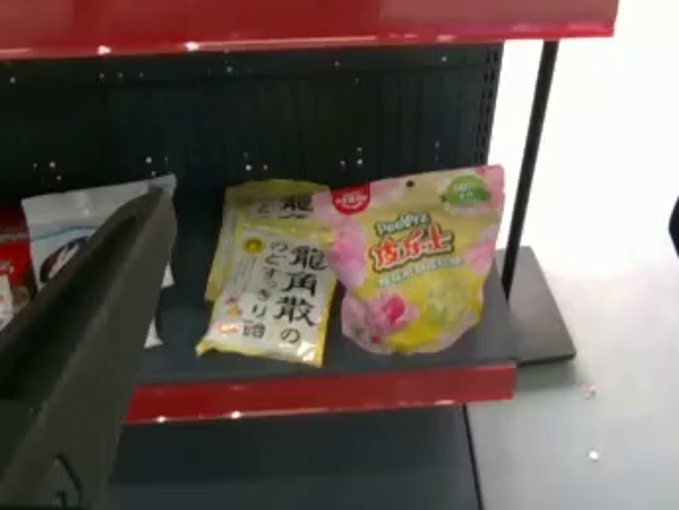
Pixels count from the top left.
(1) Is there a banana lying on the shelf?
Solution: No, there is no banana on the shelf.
(2) What's the z-distance of pixel x=313, y=483 from the camera, in mm? Number only.
Solution: 1011
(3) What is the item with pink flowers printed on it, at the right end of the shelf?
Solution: A bag of candy
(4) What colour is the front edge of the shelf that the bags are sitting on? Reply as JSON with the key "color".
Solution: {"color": "red"}
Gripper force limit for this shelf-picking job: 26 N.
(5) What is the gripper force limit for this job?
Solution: The gripper force limit is 26 N.
